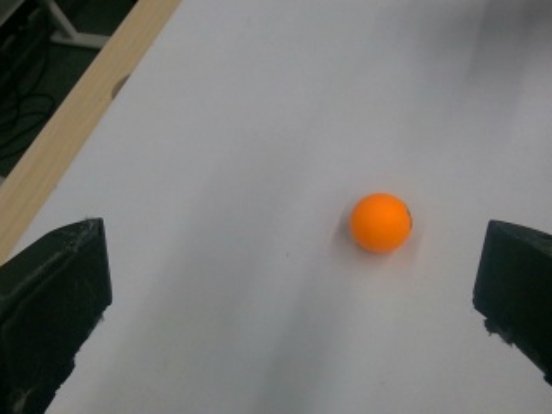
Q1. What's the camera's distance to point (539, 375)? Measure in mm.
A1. 225

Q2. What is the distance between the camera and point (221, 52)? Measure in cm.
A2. 41.4

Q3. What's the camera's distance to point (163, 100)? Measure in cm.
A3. 39.5

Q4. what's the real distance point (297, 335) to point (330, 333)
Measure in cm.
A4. 2.2

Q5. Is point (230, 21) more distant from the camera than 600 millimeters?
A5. no

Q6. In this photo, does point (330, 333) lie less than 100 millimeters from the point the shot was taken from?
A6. no

